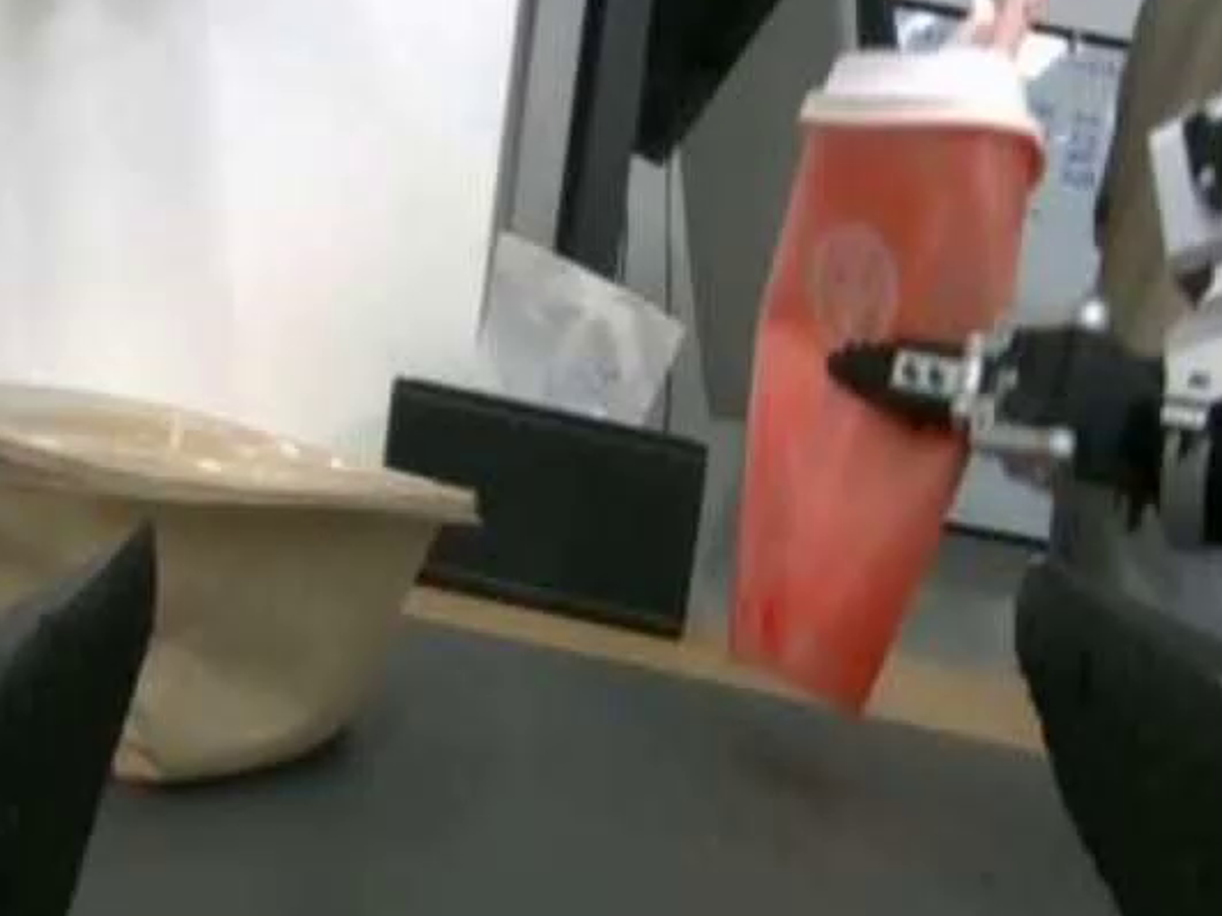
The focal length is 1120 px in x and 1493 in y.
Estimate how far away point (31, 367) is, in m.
0.85
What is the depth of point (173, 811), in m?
0.29
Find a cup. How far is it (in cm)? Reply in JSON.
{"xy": [923, 143], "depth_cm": 37.9}
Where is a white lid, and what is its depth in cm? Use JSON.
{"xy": [877, 86], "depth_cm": 38.6}
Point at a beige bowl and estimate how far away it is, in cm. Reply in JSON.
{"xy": [293, 546], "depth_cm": 28.3}
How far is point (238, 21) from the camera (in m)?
0.83
